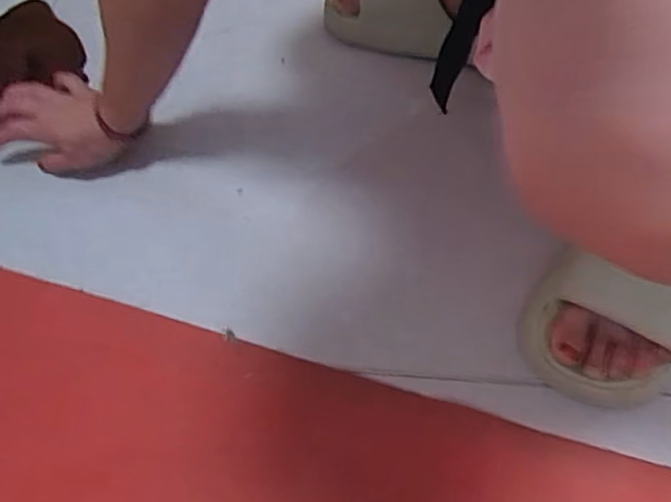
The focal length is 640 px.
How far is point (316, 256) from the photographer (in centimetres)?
58.1

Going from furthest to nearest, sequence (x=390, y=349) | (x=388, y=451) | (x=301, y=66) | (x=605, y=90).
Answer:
(x=301, y=66), (x=390, y=349), (x=388, y=451), (x=605, y=90)

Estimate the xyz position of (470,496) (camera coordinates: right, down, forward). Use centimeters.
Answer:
(9.2, 16.7, 45.0)

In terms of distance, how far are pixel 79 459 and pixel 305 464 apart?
0.547ft

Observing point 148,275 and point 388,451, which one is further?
point 148,275

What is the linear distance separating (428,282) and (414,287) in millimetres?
13

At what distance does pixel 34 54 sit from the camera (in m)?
0.621

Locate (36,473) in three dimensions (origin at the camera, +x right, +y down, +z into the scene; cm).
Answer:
(-21.9, 16.3, 47.1)

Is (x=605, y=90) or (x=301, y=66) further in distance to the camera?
(x=301, y=66)

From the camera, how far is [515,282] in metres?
0.539

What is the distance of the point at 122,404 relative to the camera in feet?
1.640

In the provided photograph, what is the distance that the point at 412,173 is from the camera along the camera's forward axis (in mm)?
613

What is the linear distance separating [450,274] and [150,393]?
26.9 cm

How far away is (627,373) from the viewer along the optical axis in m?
0.466

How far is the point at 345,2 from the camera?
66.2 cm

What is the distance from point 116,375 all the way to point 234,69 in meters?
0.324

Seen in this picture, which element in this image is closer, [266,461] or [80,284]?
[266,461]

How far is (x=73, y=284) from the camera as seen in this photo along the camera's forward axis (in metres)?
0.541

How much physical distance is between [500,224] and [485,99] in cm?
12.7

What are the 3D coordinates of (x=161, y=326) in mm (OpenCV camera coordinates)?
(-141, 61, 518)

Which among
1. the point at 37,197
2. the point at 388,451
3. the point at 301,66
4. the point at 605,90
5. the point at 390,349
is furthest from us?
the point at 301,66

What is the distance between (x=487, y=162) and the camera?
23.45 inches

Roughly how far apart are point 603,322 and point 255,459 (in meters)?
0.271
